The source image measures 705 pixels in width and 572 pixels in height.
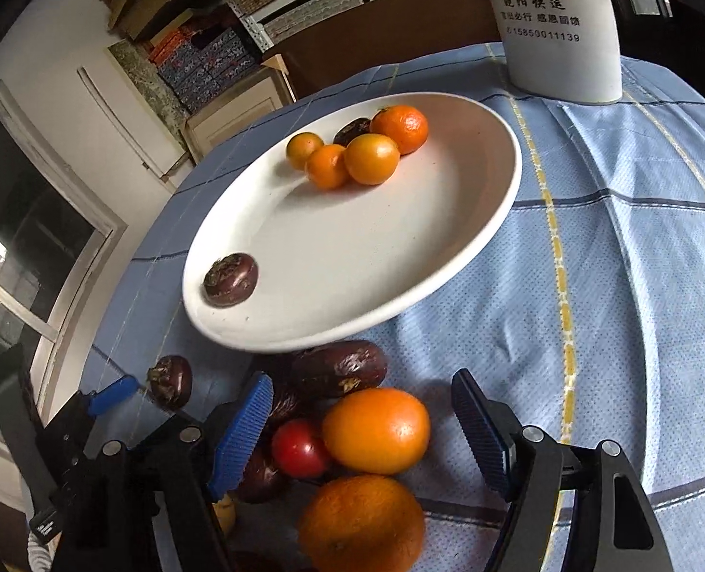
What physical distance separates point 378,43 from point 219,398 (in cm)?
111.7

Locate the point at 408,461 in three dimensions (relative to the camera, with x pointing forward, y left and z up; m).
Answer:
(0.090, -0.019, -0.061)

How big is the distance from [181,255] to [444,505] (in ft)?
1.19

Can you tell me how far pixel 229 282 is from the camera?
0.580ft

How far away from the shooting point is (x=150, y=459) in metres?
0.06

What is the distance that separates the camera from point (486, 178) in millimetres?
152

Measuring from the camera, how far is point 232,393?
0.17 metres

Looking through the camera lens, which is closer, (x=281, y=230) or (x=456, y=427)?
(x=456, y=427)

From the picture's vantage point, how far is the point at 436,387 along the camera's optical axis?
120 millimetres

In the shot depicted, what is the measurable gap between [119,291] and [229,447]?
482 millimetres

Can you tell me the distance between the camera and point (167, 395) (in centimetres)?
17.0

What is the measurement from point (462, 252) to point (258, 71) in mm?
1221

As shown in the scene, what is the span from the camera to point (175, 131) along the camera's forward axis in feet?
3.86

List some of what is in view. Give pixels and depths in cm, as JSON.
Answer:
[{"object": "orange", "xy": [377, 430], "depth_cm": 9.2}, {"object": "white plate", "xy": [393, 239], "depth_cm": 17.1}]

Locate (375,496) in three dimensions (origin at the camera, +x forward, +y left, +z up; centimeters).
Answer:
(7.9, -0.7, -6.9)

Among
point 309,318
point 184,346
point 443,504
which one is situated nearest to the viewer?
point 443,504

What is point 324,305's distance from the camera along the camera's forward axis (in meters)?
0.17

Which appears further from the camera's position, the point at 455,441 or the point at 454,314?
the point at 454,314
